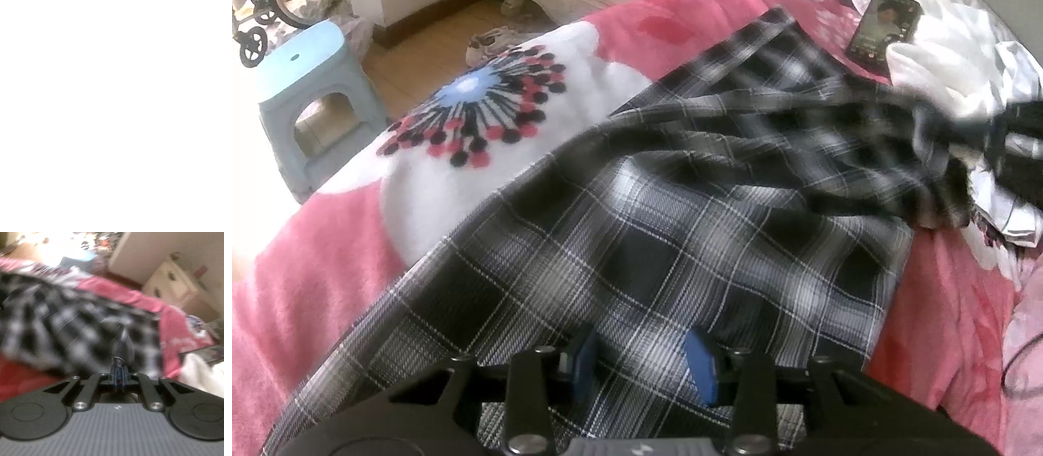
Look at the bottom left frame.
From where the picture was taken, the plaid garment at (x=63, y=321) is about 21.3 centimeters away.
The photo places the spot at (x=80, y=327) at a depth of 22.1 centimeters.
From where the picture was taken, the spot at (x=163, y=430) is about 3.9 centimeters away.
The depth of the spot at (x=168, y=364) is 26.6 centimeters.
